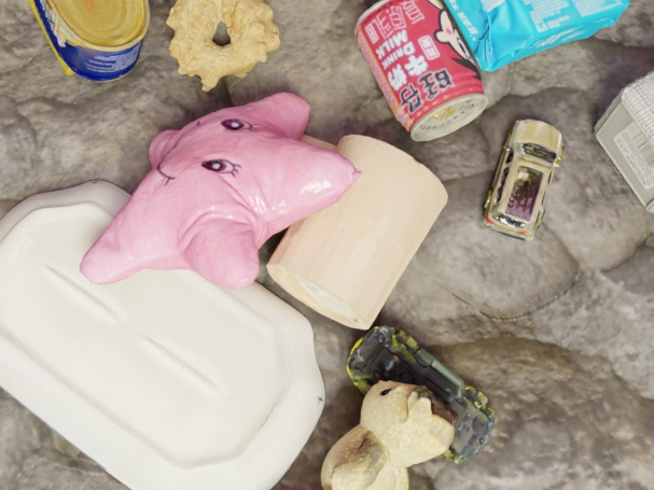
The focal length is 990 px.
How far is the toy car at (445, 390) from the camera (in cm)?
64.7
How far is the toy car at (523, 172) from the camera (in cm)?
69.7
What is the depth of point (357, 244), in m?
0.628
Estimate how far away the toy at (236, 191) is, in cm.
64.5
